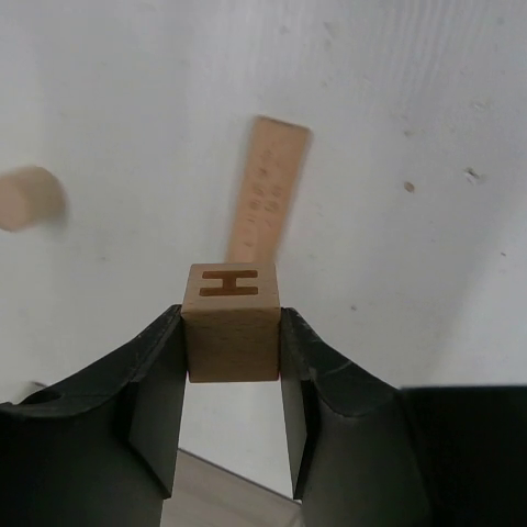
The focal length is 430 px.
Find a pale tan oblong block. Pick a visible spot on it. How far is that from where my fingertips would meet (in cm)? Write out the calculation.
Where the fingertips would meet: pixel (232, 316), depth ≈ 14.9 cm
Pale tan oblong block: pixel (24, 197), depth ≈ 21.6 cm
Forward = object depth - fingertip depth = 21.6 - 14.9 = 6.7 cm
Right of the fingertips ≈ -10.8 cm
Down from the fingertips ≈ -5.3 cm
Straight-line distance = sqrt(forward^2 + right^2 + down^2) = sqrt(6.7^2 + (-10.8)^2 + (-5.3)^2) = 13.8 cm
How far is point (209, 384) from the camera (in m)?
0.278
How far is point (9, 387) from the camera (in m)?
0.323
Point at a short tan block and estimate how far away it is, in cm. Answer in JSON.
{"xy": [232, 302], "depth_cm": 13.2}
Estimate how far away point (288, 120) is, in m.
0.199
